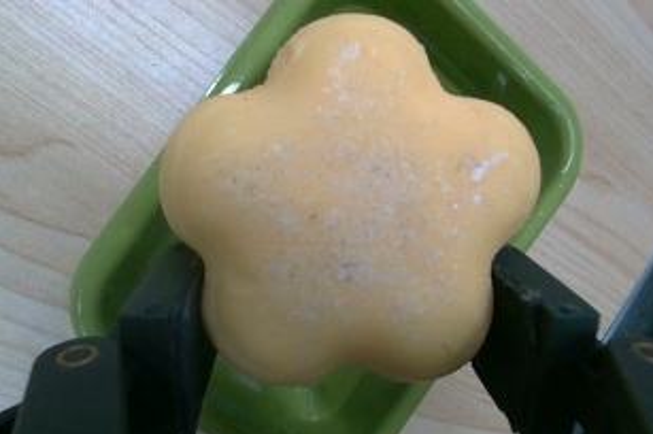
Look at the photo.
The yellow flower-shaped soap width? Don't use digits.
Six centimetres.
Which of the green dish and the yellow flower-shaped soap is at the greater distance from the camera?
The green dish.
